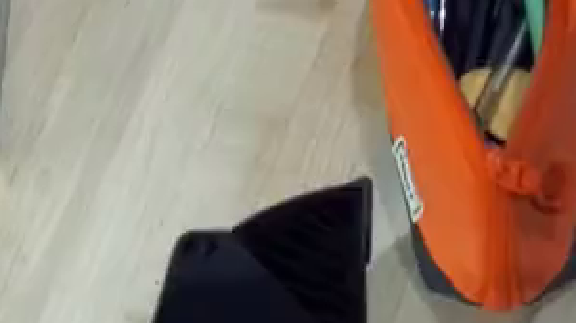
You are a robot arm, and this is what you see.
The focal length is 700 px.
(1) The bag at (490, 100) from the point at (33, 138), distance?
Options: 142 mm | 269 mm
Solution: 269 mm
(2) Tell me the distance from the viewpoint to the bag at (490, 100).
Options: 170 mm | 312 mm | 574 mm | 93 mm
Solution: 312 mm
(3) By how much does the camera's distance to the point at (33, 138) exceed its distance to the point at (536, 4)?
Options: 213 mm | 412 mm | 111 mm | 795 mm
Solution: 111 mm
